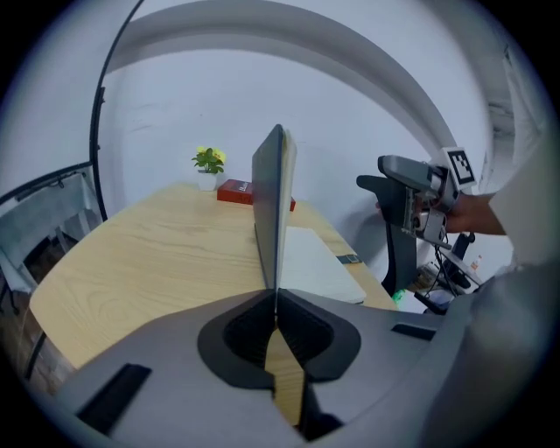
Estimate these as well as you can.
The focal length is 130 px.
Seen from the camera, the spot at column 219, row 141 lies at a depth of 0.443 m.
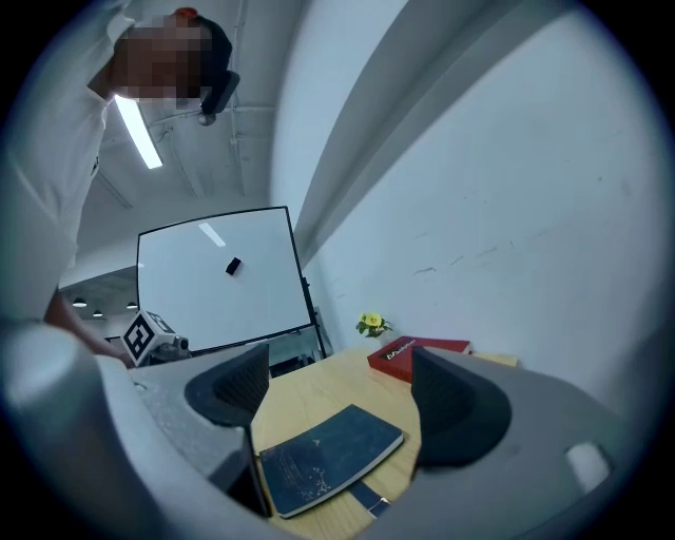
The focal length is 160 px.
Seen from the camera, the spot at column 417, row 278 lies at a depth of 0.458 m.
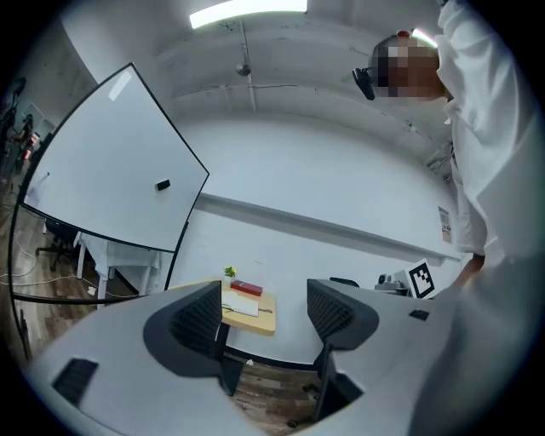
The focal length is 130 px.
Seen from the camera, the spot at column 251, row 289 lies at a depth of 0.920 m.
